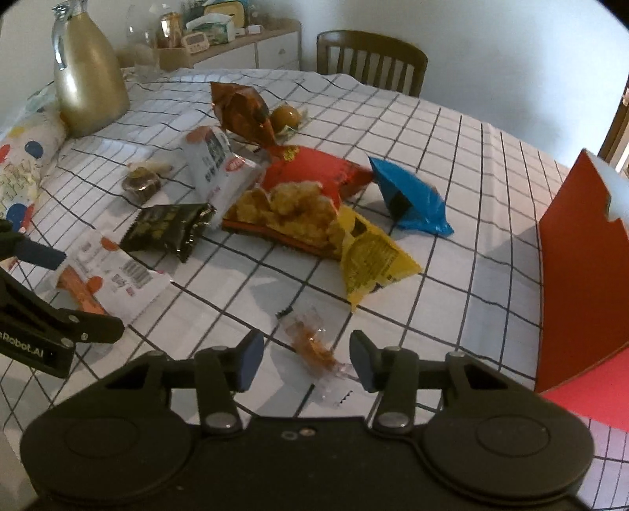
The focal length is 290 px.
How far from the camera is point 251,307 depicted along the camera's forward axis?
0.197 m

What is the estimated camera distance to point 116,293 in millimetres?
171

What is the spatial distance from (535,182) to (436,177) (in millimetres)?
176

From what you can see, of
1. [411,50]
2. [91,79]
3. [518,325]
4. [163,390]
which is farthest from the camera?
[411,50]

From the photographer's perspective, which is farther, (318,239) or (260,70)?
(260,70)

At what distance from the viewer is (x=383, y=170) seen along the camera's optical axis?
20.2 centimetres

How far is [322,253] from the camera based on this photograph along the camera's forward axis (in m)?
0.214

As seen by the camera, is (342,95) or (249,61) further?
(249,61)

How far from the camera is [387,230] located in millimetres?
240

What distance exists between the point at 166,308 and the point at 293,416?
0.388 feet

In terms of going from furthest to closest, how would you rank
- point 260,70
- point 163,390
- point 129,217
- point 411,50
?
point 411,50
point 260,70
point 129,217
point 163,390

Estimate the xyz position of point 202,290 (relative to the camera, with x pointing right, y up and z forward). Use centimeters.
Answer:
(-7.9, -1.6, 20.5)

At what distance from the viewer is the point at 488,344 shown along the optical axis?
0.177m

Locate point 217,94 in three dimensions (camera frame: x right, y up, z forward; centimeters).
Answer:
(-10.4, 19.8, 27.8)

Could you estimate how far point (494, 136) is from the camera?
37.0 cm

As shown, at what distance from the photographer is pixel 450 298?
0.200m

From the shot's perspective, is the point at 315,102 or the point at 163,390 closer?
the point at 163,390

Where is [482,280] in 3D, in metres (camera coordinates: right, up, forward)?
(0.141, -0.009, 0.209)

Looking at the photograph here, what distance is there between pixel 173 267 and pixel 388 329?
16.9 centimetres

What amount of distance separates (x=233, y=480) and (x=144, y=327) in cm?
18.1

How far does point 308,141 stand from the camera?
32.3 cm

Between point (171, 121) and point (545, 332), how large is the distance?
0.525 metres

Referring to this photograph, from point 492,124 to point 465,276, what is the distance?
3.394 ft
